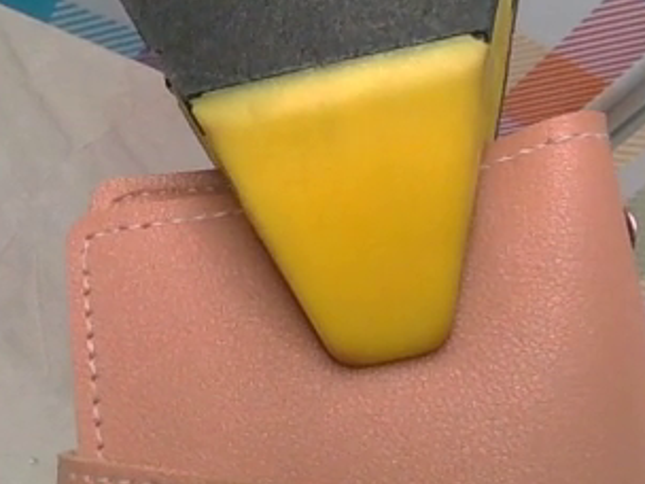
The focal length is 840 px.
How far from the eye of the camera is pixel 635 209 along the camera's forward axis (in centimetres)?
86.1

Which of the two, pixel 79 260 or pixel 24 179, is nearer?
pixel 79 260

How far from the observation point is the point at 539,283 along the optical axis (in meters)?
0.11

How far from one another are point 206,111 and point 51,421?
428 millimetres

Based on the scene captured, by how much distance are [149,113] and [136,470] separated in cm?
60.8

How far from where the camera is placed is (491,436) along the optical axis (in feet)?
0.34

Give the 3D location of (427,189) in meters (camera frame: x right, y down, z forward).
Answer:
(0.012, -0.006, 0.097)

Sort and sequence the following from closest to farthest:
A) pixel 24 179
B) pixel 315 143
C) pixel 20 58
1. pixel 315 143
2. pixel 24 179
3. pixel 20 58

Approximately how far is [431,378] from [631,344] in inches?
0.99

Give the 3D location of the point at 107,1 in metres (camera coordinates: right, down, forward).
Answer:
(-0.194, -0.216, 0.734)

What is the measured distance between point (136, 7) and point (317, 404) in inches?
2.16

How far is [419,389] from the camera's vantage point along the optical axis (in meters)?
0.10

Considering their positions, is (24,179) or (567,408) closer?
(567,408)

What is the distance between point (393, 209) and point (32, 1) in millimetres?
715

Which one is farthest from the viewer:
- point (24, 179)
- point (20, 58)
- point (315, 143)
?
point (20, 58)

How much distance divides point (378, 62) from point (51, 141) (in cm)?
55.3

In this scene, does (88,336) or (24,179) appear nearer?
(88,336)

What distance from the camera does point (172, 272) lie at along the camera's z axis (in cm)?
11.3

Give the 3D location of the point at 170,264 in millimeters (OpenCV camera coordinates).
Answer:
(-21, 3, 114)

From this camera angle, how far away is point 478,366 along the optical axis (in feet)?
0.34

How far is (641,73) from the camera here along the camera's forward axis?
0.87 metres

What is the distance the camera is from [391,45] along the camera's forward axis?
9.5cm

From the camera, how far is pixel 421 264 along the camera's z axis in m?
0.10
